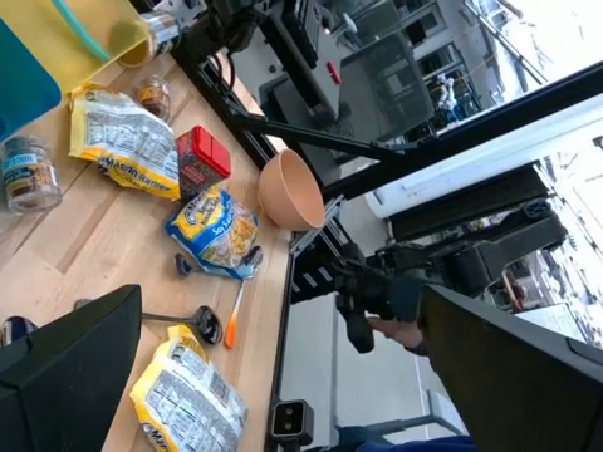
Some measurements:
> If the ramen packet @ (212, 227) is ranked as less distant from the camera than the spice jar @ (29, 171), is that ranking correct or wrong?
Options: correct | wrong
wrong
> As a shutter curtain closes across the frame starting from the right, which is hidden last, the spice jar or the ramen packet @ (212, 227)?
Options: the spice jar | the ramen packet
the spice jar
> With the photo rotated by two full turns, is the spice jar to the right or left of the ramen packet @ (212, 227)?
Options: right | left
left
